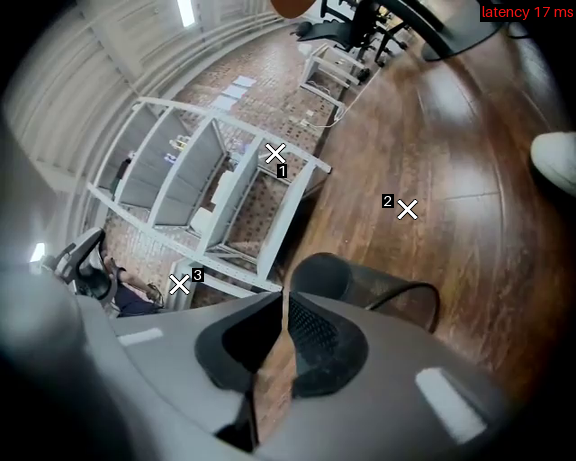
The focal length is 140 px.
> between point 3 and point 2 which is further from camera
point 3
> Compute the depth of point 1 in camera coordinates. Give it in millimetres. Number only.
1044
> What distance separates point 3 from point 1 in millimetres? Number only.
1255
